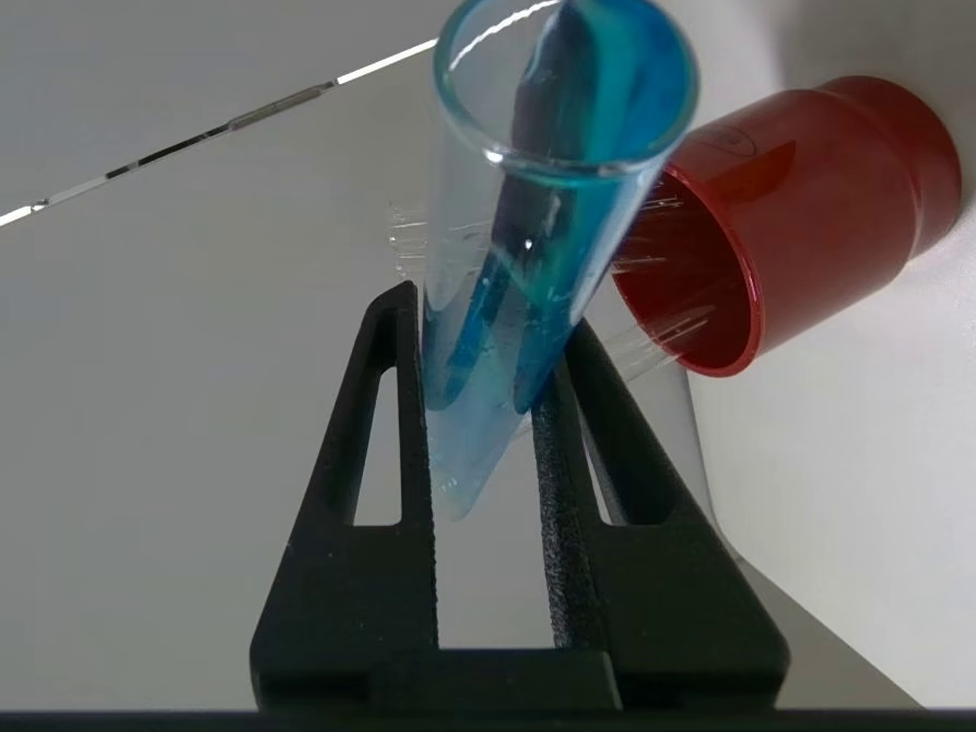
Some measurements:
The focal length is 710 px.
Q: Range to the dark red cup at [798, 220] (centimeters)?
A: approximately 20.8cm
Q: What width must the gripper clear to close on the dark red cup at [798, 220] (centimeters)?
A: approximately 7.3cm
